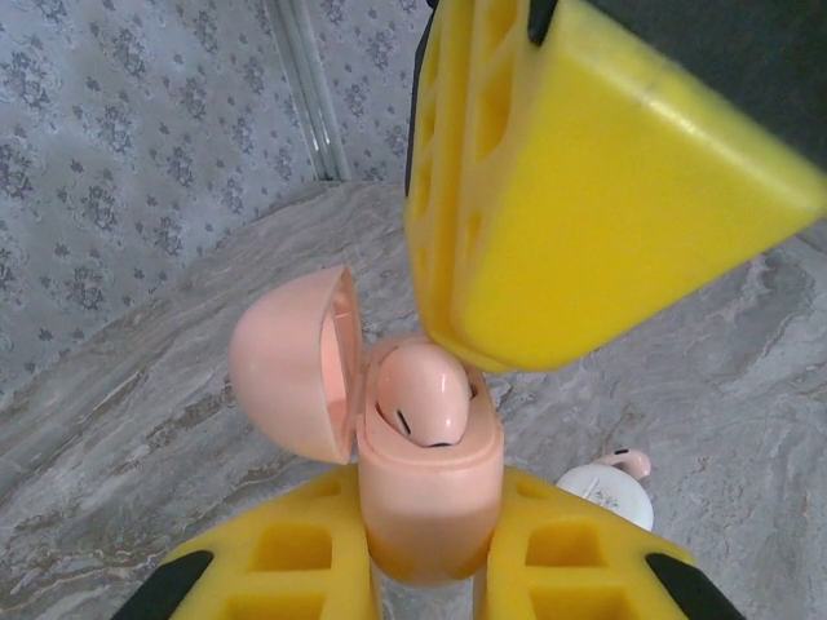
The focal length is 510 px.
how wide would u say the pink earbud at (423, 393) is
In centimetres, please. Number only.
1.3

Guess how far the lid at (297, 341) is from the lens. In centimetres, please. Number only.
7.0

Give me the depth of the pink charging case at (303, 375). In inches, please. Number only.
2.7

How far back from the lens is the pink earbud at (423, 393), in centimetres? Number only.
6.6

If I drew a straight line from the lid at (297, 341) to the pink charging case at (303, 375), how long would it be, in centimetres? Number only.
0.5

